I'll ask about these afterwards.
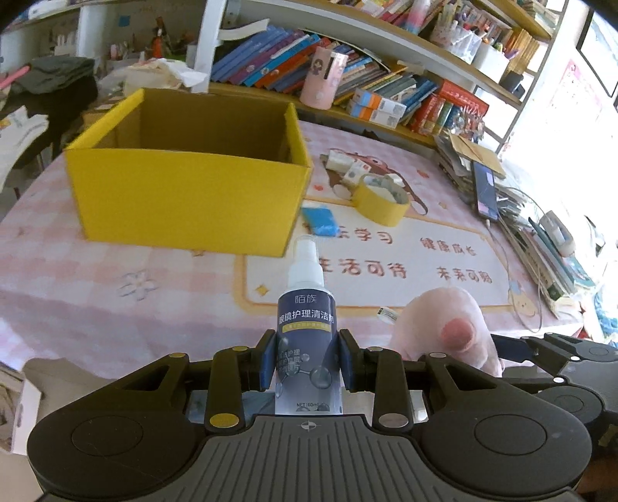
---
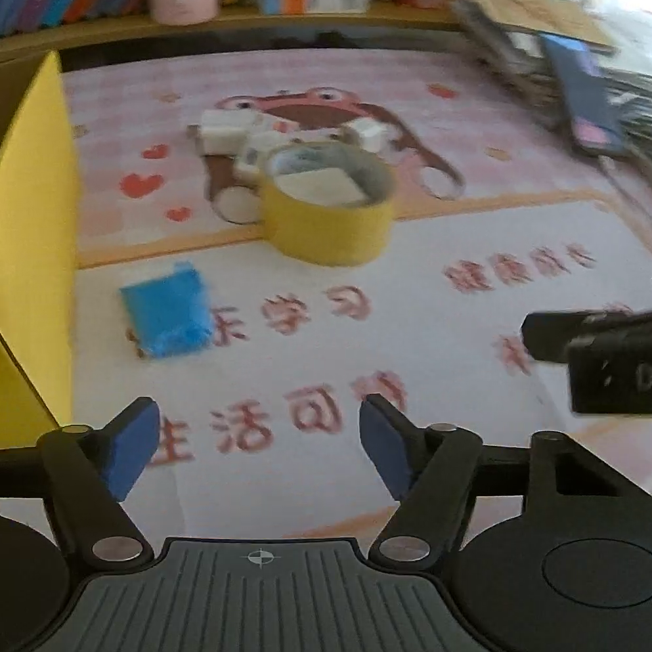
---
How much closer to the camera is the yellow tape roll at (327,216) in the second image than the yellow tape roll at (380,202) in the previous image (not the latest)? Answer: 134 millimetres.
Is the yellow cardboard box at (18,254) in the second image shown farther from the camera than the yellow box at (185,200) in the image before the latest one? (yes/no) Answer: No.
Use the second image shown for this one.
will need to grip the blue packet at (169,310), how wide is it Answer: 46 millimetres.
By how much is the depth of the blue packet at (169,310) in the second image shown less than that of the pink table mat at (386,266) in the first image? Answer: 110 millimetres.
